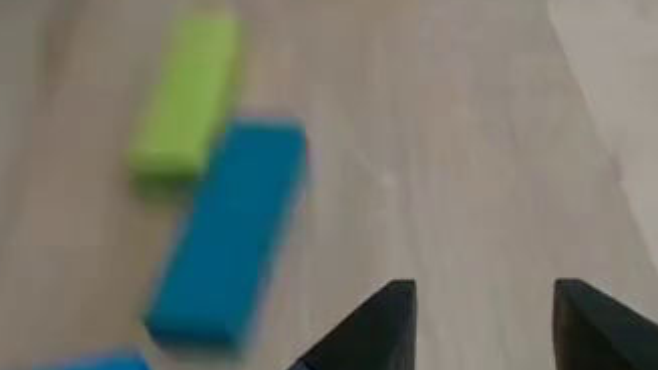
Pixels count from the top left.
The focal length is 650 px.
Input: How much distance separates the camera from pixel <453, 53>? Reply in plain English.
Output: In camera coordinates, pixel <453, 53> has a depth of 0.244 m.
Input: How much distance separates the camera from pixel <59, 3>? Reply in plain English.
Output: In camera coordinates, pixel <59, 3> has a depth of 0.298 m.
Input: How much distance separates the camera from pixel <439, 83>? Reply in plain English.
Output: In camera coordinates, pixel <439, 83> has a depth of 0.234 m.
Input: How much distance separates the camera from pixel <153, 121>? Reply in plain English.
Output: In camera coordinates, pixel <153, 121> has a depth of 0.219 m.
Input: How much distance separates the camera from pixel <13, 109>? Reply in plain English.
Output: In camera coordinates, pixel <13, 109> has a depth of 0.255 m.
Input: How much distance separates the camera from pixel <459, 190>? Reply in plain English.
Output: In camera coordinates, pixel <459, 190> has a depth of 0.200 m.
